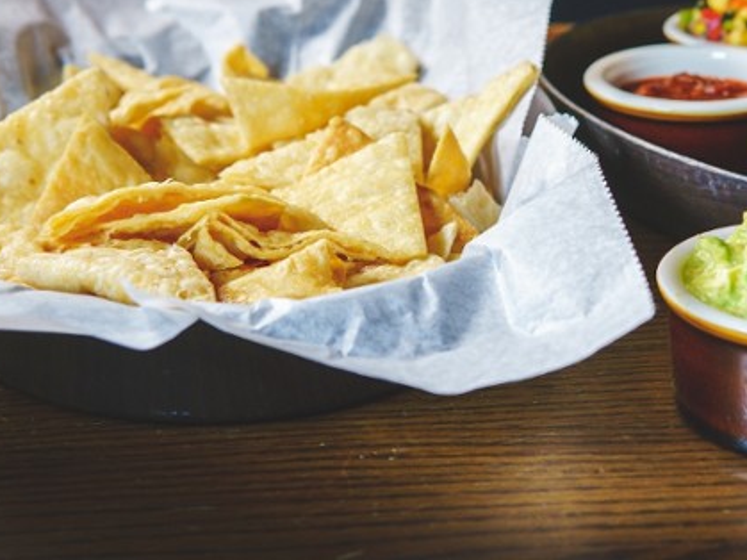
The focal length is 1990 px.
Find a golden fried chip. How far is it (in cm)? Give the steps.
Location: (170, 211)
Endpoints: (41, 229), (320, 218)
Size in pixels = sqrt((320 - 41)^2 + (229 - 218)^2) = 279 px
Real size ≈ 8.9 cm
Depth = focal length * real size / size in pixels = 1990 * 8.9 / 279 = 63.5 cm
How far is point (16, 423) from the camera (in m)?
0.576
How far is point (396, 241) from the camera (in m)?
0.644
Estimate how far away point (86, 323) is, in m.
0.554
